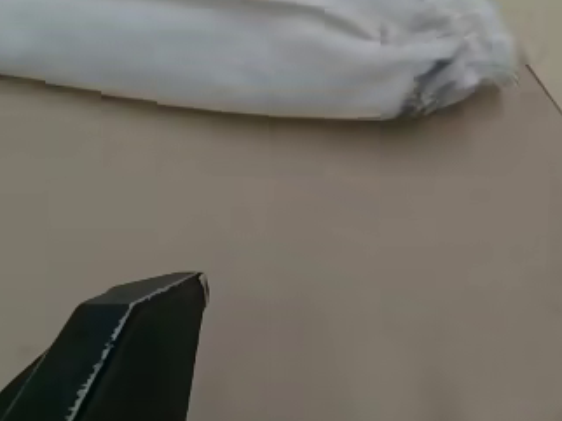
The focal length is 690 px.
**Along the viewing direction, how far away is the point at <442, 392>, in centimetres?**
21.0 centimetres.

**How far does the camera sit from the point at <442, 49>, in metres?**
0.267 metres.

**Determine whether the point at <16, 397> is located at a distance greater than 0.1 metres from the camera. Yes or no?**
No.

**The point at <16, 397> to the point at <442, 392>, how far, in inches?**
6.6 inches.

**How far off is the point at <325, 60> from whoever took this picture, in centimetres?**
24.8 centimetres.

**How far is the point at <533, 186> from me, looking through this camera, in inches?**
10.7 inches.

